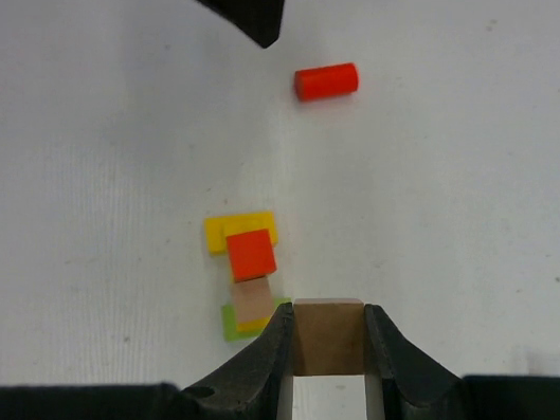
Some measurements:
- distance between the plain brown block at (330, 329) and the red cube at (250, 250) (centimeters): 11
